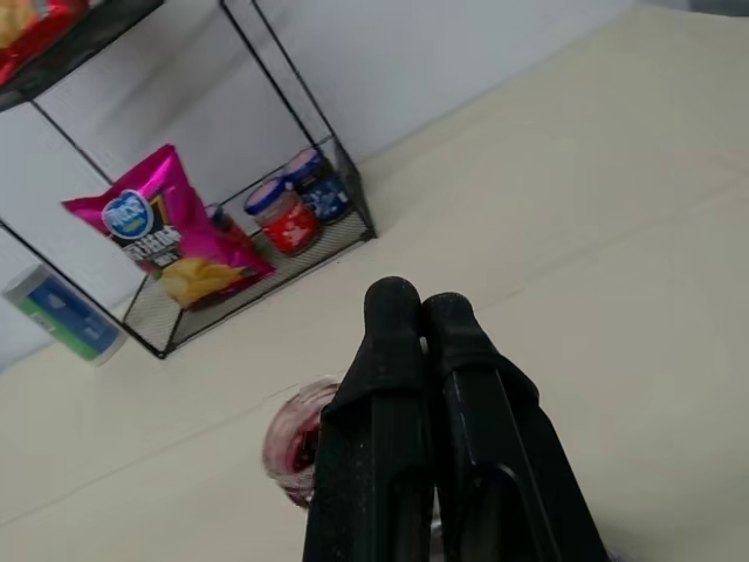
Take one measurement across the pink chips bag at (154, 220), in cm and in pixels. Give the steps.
Actual span: about 16.0 cm
Endpoints: (121, 179), (216, 296)
Span in the image = sqrt((216 - 121)^2 + (296 - 179)^2) = 151 px
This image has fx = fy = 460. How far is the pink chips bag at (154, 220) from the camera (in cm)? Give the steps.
Distance from the camera = focal length * actual span / span in the image = 460 * 16.0 / 151 = 48.7 cm
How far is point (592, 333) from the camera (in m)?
0.271
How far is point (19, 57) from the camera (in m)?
0.389
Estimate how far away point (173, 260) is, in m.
0.499
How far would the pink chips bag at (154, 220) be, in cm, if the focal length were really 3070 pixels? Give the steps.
Distance from the camera = focal length * actual span / span in the image = 3070 * 16.0 / 151 = 325.3 cm
